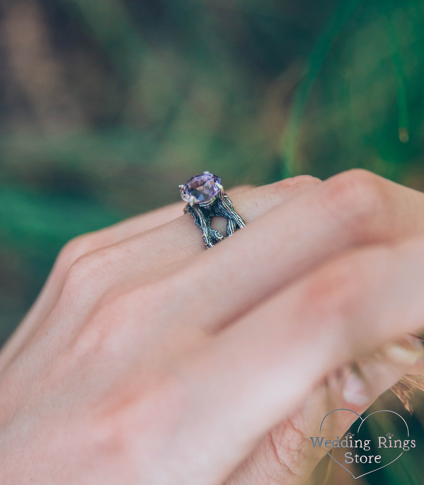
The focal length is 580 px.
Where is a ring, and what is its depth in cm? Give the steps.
Position in the image: (209, 206)
Endpoints: (193, 176), (225, 236)
Size in pixels = sqrt((225 - 193)^2 + (236 - 176)^2) = 68 px
Actual size: about 1.5 cm
Depth = focal length * actual size / size in pixels = 580 * 1.5 / 68 = 12.8 cm
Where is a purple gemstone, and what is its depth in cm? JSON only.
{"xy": [201, 188], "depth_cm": 12.9}
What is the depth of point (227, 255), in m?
0.107
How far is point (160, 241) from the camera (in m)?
0.130
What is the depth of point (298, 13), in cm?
15.2
